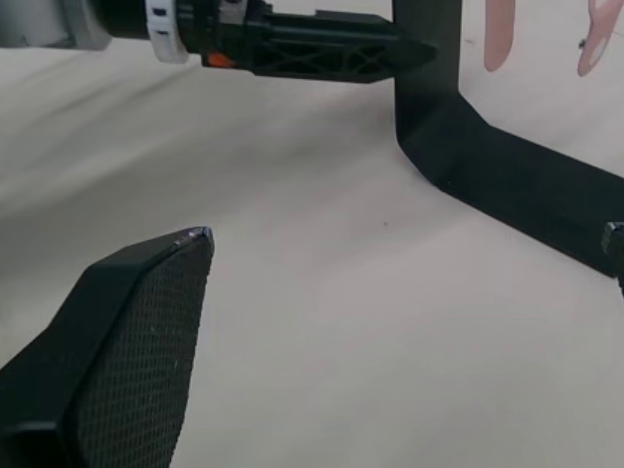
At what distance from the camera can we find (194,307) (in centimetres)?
9.7

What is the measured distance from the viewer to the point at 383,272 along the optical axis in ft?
0.839

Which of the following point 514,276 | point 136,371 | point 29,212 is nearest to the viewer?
point 136,371

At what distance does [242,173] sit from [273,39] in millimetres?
93

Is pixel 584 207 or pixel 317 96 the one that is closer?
pixel 584 207

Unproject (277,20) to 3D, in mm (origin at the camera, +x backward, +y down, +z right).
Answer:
(-230, -85, -14)

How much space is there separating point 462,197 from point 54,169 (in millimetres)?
225

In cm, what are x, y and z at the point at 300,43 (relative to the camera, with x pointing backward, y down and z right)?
(-23.2, -7.6, -0.5)

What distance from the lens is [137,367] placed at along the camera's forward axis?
72 millimetres

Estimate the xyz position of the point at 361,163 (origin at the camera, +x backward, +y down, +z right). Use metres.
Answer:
(-0.301, -0.036, 0.025)

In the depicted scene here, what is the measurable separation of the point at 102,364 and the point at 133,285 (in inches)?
0.44

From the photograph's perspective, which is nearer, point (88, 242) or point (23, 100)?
point (88, 242)

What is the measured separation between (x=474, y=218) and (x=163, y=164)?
0.168 metres

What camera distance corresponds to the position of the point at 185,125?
341 millimetres

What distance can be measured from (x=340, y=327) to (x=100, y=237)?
0.433ft

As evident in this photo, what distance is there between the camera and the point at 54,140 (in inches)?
13.96

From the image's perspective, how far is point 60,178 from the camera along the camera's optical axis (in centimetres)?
33.0

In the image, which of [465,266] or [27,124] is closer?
[465,266]

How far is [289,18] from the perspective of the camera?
0.231m

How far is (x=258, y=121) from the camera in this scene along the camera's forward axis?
1.097 ft

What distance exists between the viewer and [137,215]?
301 millimetres

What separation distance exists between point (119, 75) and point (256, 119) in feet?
0.386

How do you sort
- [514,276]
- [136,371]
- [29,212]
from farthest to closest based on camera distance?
[29,212] > [514,276] > [136,371]
